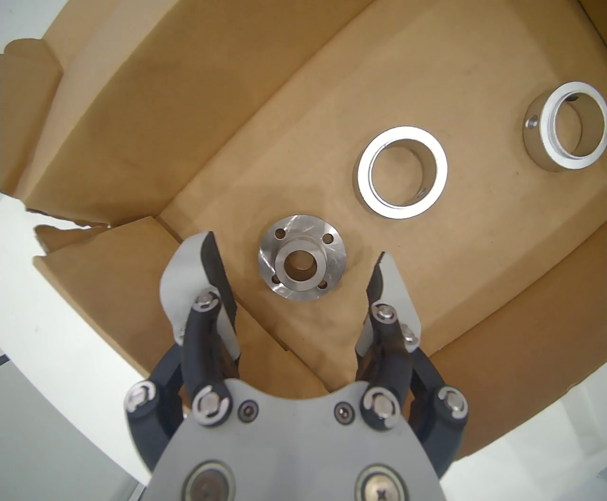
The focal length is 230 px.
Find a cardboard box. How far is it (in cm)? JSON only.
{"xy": [184, 119], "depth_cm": 10.9}
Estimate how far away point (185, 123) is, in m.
0.111
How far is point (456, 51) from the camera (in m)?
0.118
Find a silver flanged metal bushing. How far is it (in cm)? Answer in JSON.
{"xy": [302, 251], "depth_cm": 14.8}
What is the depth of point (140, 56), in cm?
7.8
